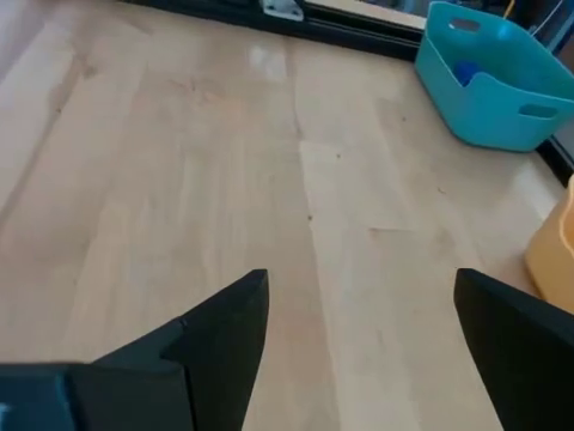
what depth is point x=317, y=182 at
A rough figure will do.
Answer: Around 31 cm
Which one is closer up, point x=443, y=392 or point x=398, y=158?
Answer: Point x=443, y=392
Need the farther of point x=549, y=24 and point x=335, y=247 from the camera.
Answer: Point x=549, y=24
